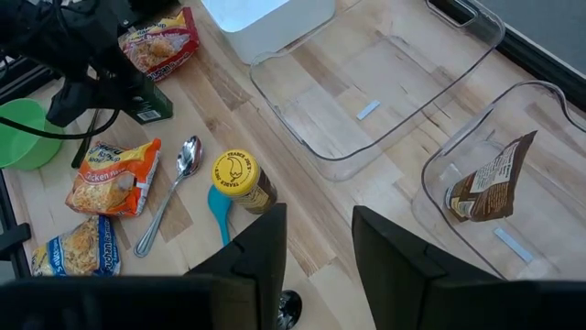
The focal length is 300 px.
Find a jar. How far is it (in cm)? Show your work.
Location: (241, 180)
Endpoints: (229, 197), (260, 167)
Size in the image = sqrt((260 - 229)^2 + (197 - 167)^2) = 43 px
Actual size: about 4.4 cm
Depth = focal length * actual size / size in the image = 300 * 4.4 / 43 = 30.7 cm
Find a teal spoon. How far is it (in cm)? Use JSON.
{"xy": [218, 202], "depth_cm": 39.7}
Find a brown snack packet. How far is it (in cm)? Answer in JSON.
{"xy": [481, 196], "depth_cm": 29.1}
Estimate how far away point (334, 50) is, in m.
0.471
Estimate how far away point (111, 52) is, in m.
0.355
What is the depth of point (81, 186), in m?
0.407
